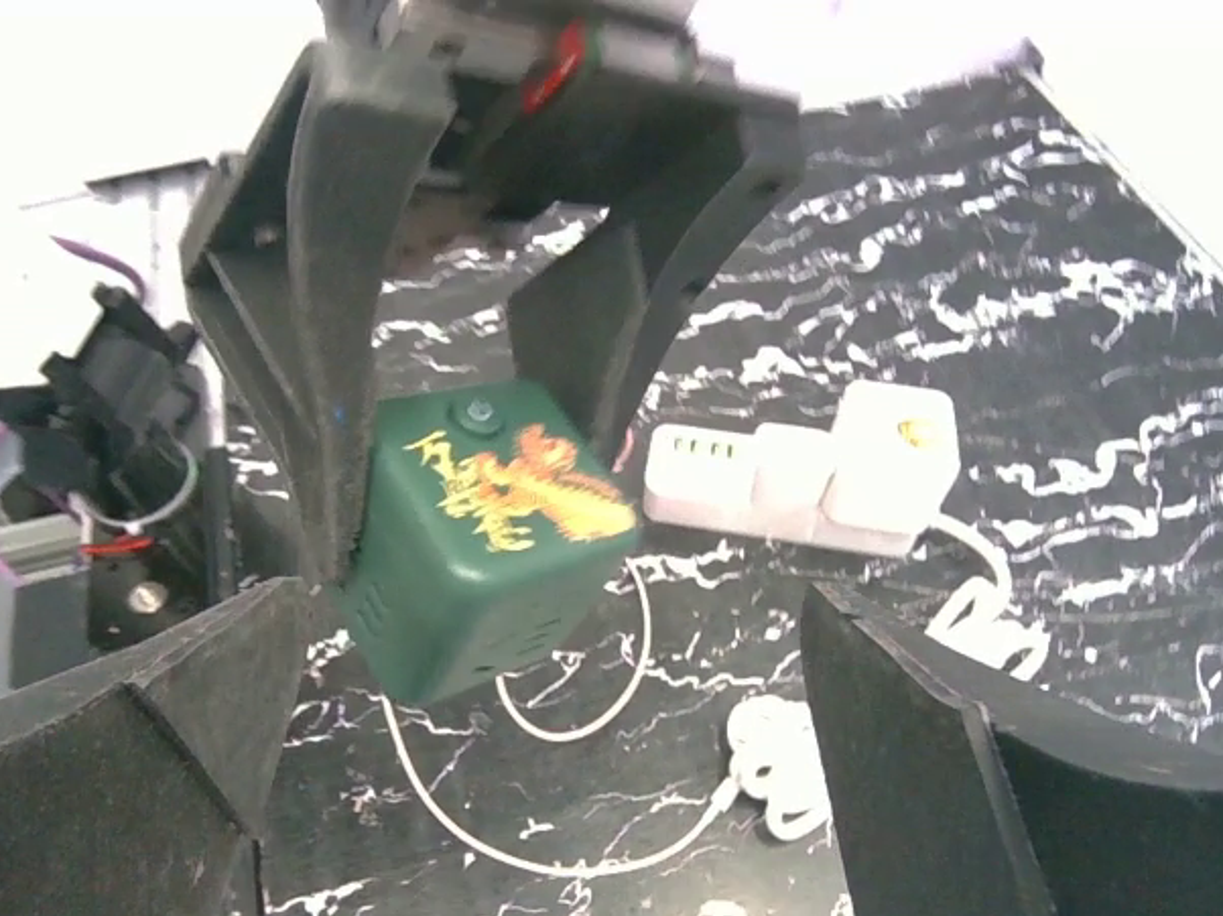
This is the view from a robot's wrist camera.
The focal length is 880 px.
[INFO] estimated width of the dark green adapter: 6.7 cm
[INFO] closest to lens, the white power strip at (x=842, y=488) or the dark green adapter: the dark green adapter
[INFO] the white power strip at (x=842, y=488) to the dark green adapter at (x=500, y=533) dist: 31.0 cm
